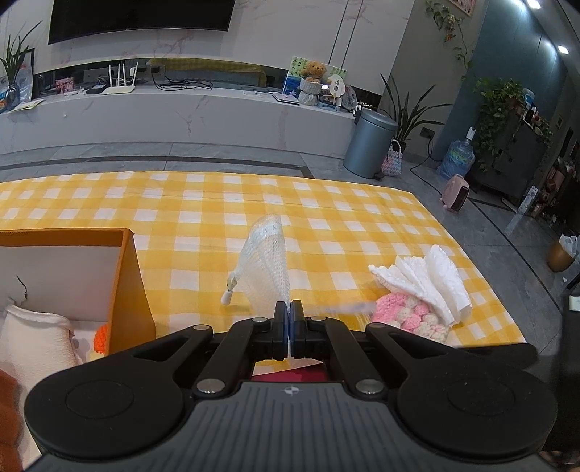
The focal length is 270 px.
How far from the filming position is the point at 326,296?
11.56 inches

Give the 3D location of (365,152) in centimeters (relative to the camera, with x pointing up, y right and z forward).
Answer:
(52.5, 43.6, 150.0)

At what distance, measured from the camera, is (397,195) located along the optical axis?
552 millimetres

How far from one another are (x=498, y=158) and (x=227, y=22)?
98.83 inches

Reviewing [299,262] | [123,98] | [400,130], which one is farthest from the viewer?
[400,130]

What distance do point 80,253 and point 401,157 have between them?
1.860 metres

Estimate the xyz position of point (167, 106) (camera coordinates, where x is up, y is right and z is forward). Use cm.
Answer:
(72.5, -66.7, 122.0)

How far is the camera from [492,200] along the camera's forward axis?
2.250 meters

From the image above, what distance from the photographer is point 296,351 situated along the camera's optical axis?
9.8 centimetres

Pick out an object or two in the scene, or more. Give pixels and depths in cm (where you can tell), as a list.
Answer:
- white mesh bag (266, 269)
- yellow checked tablecloth (203, 225): 33.0 cm
- white cushion (33, 345)
- orange box (127, 283): 13.8 cm

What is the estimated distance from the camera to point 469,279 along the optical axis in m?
0.386

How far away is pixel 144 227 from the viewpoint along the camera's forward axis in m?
0.299

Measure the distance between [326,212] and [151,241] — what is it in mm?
259

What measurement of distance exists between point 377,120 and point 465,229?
0.879 m

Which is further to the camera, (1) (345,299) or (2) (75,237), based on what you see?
(1) (345,299)

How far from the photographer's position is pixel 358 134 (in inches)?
58.43

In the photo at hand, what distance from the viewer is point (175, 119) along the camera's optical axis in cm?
128.7

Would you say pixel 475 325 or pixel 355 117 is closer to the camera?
pixel 475 325
